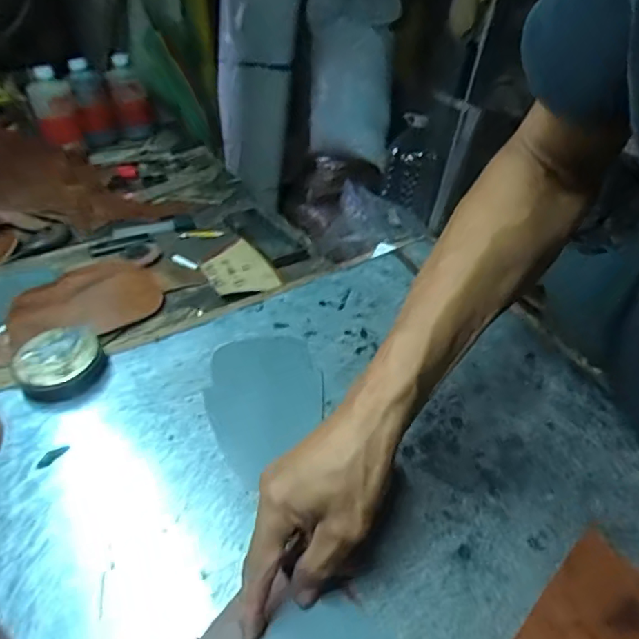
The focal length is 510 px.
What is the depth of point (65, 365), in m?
0.468
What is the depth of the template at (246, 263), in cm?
63.7
